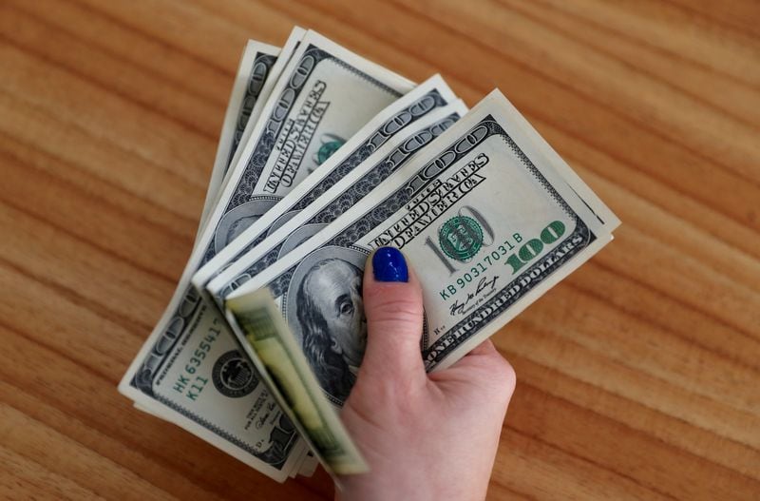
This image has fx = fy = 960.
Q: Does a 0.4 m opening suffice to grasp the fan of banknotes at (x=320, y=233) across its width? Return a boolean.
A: True
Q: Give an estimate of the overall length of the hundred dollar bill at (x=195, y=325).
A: I'd say 0.154 m.
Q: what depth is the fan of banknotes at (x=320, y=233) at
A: Maybe 0.351 m.
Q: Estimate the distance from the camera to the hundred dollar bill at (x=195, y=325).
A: About 0.355 m.
